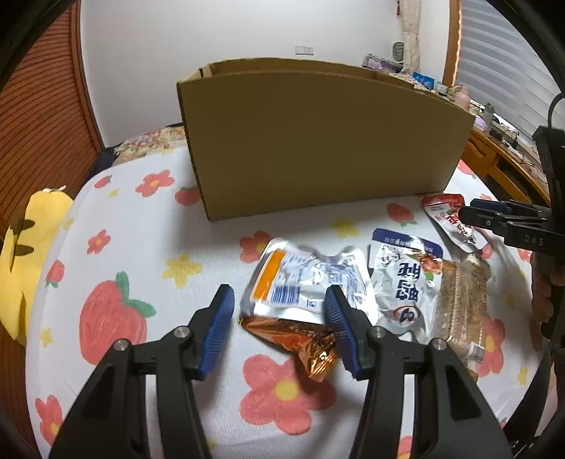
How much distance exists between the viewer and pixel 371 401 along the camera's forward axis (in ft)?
0.138

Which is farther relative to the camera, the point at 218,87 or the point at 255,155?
the point at 255,155

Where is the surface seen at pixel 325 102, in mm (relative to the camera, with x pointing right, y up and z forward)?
(30, 88, 125)

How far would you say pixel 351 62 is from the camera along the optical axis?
1.543 metres

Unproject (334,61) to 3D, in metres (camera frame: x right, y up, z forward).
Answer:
(0.512, 1.629, 1.522)

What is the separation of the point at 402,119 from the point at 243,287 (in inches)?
7.32

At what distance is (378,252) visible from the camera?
6.13 inches

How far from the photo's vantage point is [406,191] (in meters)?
0.220

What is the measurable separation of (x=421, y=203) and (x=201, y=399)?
281 mm

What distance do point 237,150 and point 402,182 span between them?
0.574ft

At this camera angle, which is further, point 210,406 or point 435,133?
point 435,133

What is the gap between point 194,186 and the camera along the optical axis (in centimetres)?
22.6

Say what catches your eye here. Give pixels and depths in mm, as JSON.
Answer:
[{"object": "silver packet", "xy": [304, 282], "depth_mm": 126}, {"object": "orange wrapper", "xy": [300, 339], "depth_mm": 108}]

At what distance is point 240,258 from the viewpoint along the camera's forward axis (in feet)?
0.537

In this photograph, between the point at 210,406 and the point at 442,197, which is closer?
the point at 210,406

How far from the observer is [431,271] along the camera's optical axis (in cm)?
13.6

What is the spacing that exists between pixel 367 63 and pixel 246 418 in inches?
93.68

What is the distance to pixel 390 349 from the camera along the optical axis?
61 mm
